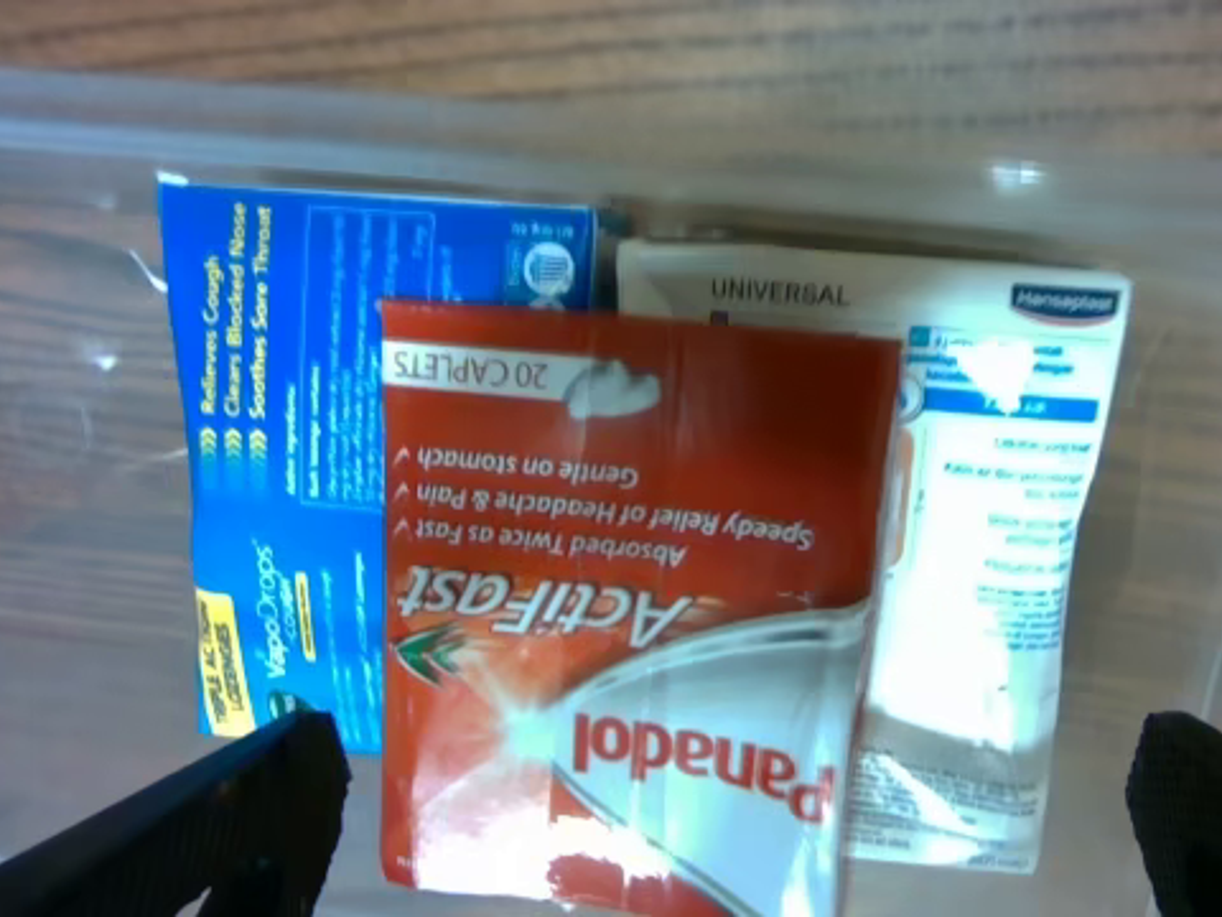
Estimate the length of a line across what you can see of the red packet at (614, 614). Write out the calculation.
Physical span: about 6.4 cm
Edges: (387, 597), (864, 633)
Span in the image = sqrt((864 - 387)^2 + (633 - 597)^2) = 478 px
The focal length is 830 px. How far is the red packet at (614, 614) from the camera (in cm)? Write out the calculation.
Depth = focal length * physical span / span in the image = 830 * 6.4 / 478 = 11.1 cm
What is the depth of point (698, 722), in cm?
11.1
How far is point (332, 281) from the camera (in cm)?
14.1
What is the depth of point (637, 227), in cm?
17.1
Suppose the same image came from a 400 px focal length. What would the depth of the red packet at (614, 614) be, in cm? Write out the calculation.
Depth = focal length * physical span / span in the image = 400 * 6.4 / 478 = 5.4 cm
